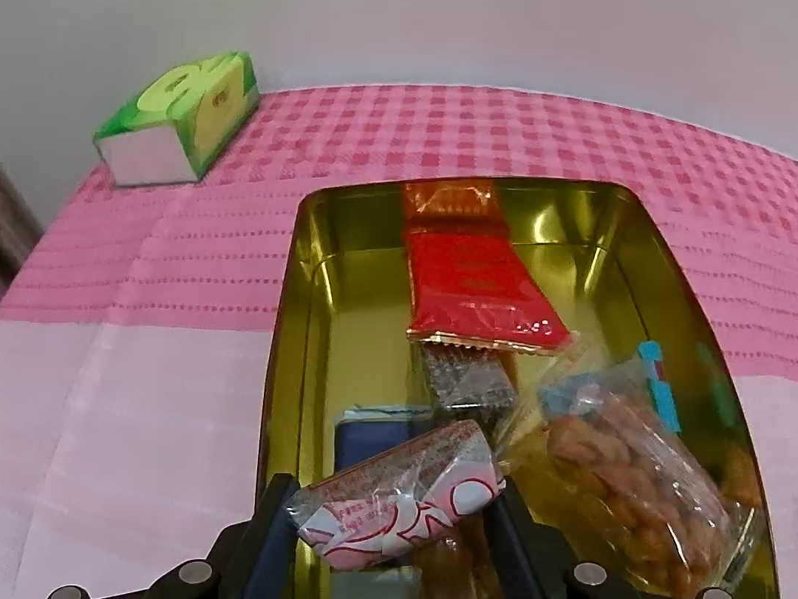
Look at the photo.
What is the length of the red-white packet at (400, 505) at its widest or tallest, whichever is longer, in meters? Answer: ~0.047 meters
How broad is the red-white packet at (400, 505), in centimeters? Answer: ~2.3 centimeters
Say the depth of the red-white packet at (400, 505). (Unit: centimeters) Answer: ~9.7 centimeters
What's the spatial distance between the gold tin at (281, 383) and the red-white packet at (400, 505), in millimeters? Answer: ~78 millimeters
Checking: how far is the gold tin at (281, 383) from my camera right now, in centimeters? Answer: ~16.0 centimeters
